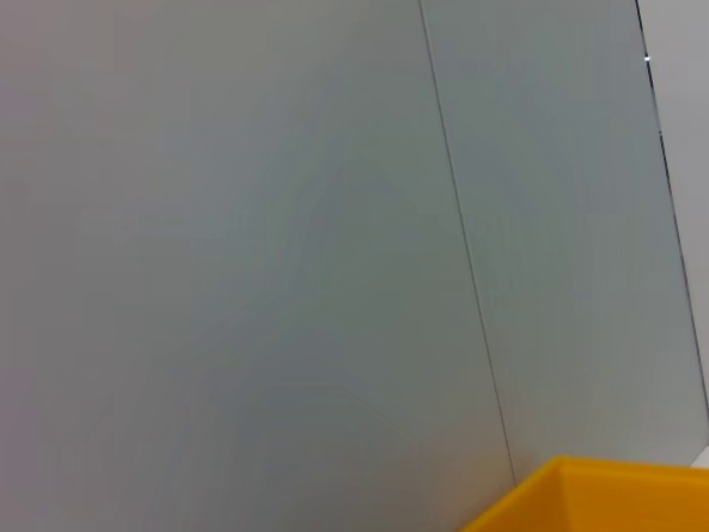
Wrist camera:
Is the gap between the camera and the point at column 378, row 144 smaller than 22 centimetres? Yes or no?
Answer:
No
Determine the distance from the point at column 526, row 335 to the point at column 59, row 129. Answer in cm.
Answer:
Approx. 37.8 centimetres
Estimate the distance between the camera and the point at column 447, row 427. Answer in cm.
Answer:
Approx. 47.8 centimetres
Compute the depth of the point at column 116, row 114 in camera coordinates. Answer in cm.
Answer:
Approx. 32.5 centimetres
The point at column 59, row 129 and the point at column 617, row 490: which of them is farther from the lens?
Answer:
The point at column 617, row 490
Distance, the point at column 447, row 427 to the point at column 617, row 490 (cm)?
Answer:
Approx. 13.6 centimetres
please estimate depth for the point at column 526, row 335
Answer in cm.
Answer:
Approx. 56.2 centimetres
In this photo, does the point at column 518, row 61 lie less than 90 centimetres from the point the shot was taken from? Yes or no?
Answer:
Yes
